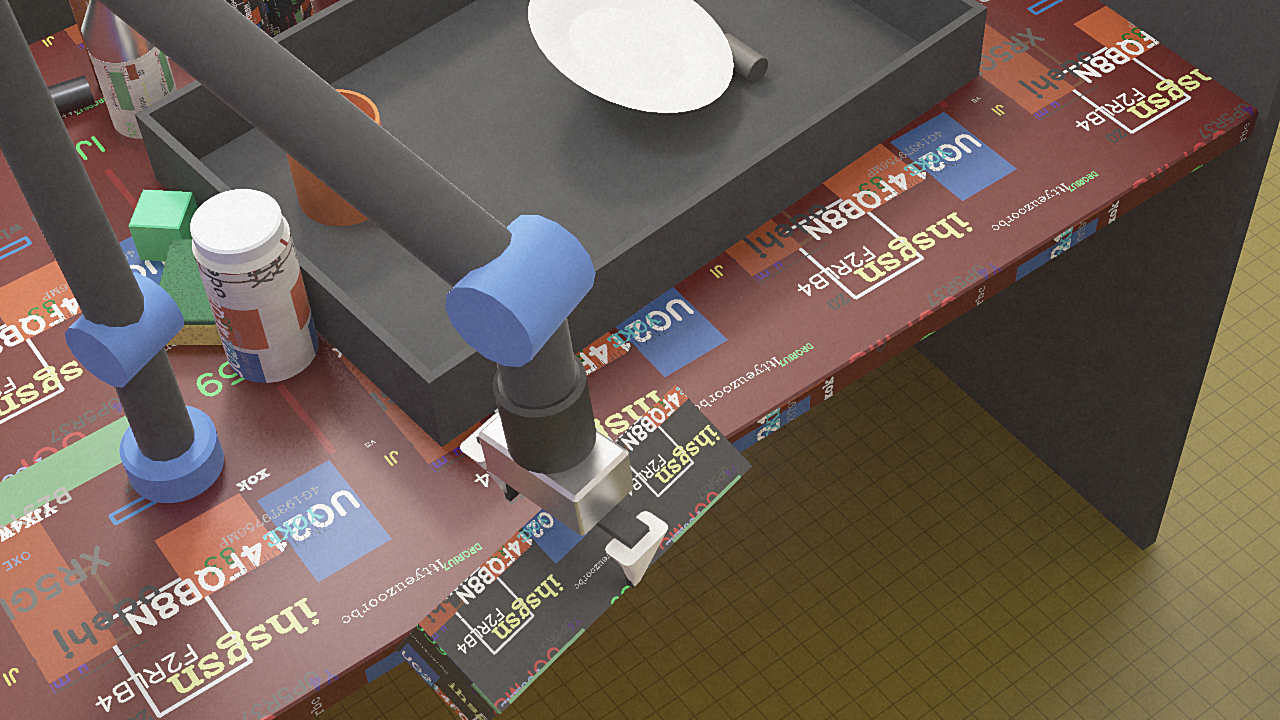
(1) Is it the cylinder @ column 746, row 60 or the jar @ column 254, row 285 that's closer to the camera?
Solution: The jar
(2) Tell me how far it is between the cylinder @ column 746, row 60 and the plate @ column 636, row 50. In meters, please.
Solution: 0.10 metres
(3) How much more distant from the viewpoint is pixel column 1067, row 285 than the block @ column 161, row 222? In meters, please.
Solution: 0.46 metres
(4) So which is further, pixel column 1256, row 514 or pixel column 328, row 50?
Solution: Pixel column 1256, row 514
(5) Guess how far the plate @ column 636, row 50 is from the lens. In meters, please.
Solution: 1.62 metres
(6) Where along the depth axis is pixel column 261, row 287, counting from the camera? In meters, please.
Solution: 1.36 metres
(7) Which is nearer in depth, pixel column 1223, row 159 or pixel column 915, row 462?
Solution: Pixel column 1223, row 159
